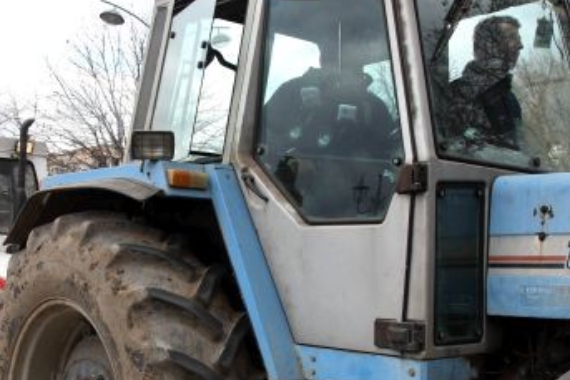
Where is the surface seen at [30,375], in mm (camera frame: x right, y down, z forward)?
(-1172, 857, 3795)

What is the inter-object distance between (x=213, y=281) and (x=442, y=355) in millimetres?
896

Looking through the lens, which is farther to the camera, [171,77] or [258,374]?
[171,77]

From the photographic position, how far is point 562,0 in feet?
11.7

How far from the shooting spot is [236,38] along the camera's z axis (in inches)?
140

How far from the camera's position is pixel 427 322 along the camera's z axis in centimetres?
264

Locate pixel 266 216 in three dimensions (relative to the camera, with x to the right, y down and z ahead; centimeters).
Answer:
(-7, 10, 315)

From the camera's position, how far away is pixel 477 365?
2810mm

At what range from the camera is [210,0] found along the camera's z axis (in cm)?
366

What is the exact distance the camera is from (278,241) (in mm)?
3109

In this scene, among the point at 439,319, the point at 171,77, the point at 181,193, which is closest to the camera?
the point at 439,319

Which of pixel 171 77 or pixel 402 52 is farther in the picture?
pixel 171 77

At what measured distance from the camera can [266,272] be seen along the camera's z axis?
3.11 metres

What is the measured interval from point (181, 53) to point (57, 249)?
1.03 m

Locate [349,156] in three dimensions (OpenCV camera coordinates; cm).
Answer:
(22, -11, 298)

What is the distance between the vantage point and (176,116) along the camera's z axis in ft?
12.2

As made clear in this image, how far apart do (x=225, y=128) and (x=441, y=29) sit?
948 millimetres

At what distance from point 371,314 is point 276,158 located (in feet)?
2.44

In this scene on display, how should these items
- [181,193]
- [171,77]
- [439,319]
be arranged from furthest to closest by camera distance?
[171,77] > [181,193] > [439,319]

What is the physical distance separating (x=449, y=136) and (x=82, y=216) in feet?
5.20

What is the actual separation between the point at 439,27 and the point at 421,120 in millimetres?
387

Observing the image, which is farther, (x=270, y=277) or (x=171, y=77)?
(x=171, y=77)

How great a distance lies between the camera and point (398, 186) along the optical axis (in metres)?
2.72
